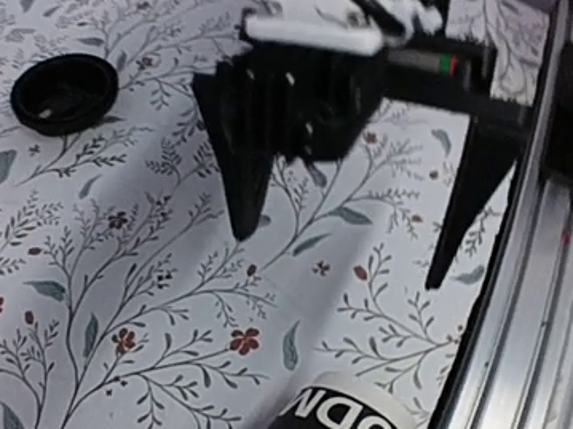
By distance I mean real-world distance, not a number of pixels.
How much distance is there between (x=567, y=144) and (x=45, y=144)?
1.392 ft

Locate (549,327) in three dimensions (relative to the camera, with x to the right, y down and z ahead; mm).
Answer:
(177, 77, 332)

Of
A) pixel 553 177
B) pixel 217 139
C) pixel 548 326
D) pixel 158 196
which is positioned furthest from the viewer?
pixel 553 177

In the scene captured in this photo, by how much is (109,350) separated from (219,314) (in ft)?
0.23

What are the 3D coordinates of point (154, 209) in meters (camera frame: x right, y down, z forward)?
(-0.091, -0.003, 0.369)

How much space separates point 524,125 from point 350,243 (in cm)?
19.4

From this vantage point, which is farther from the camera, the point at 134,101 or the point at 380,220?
the point at 134,101

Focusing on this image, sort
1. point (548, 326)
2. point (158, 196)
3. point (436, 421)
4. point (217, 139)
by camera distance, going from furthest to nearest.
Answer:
point (158, 196) > point (548, 326) > point (436, 421) > point (217, 139)

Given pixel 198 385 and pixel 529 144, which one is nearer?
pixel 198 385

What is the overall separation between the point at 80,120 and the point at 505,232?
1.077 ft

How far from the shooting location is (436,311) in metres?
0.34

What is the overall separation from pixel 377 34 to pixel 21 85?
1.196 ft

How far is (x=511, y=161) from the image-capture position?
18.7cm

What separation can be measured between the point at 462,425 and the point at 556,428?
64mm

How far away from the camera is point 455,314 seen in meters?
0.34

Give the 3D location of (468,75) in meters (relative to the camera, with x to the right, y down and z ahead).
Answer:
(0.066, -0.050, 0.184)

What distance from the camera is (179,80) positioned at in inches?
17.39

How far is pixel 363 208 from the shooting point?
378 mm

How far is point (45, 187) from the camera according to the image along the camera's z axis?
1.227ft

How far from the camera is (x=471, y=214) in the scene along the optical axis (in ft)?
0.67

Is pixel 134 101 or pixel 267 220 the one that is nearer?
pixel 267 220

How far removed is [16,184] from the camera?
37.5 centimetres

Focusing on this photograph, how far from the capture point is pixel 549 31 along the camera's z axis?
53.3 cm
